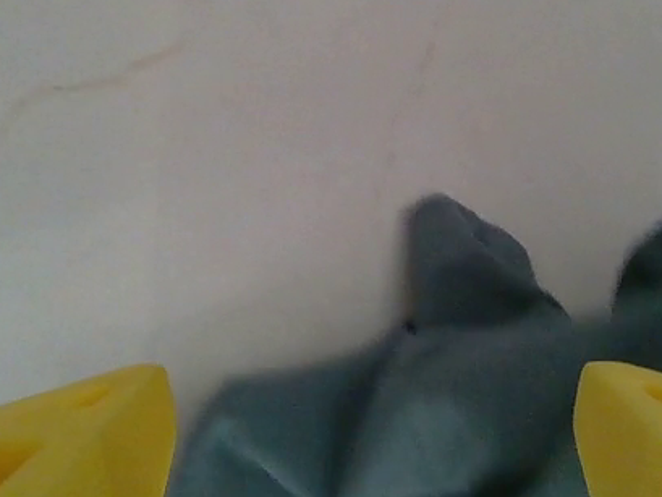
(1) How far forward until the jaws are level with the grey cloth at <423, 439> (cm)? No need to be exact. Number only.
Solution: 7
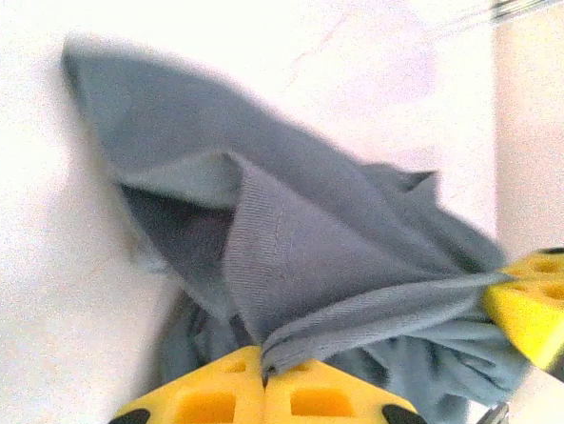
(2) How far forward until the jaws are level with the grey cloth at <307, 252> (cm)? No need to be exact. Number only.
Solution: 3
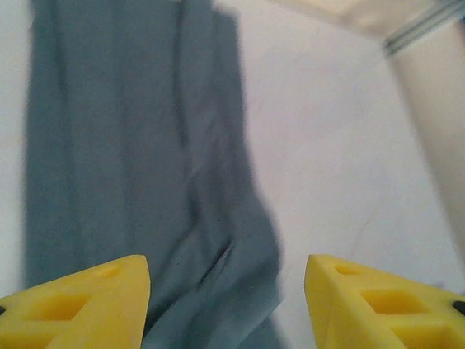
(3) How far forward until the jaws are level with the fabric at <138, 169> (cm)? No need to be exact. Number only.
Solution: 22
